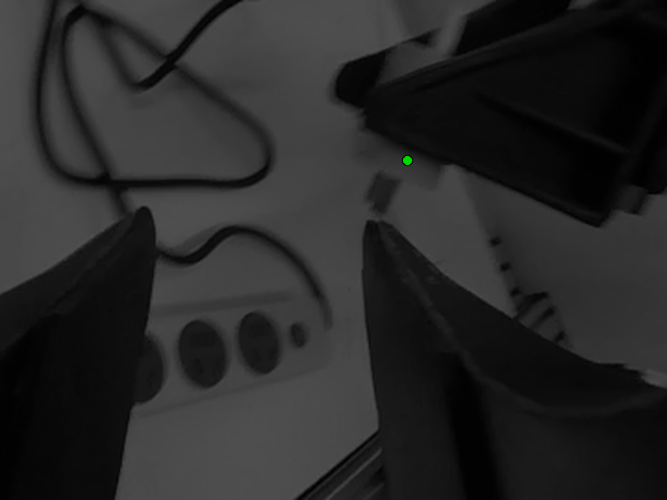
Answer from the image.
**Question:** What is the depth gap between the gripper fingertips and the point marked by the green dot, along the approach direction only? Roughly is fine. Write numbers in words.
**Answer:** Six centimetres.

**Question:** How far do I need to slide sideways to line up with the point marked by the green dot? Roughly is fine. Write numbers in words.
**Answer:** Four centimetres to the right.

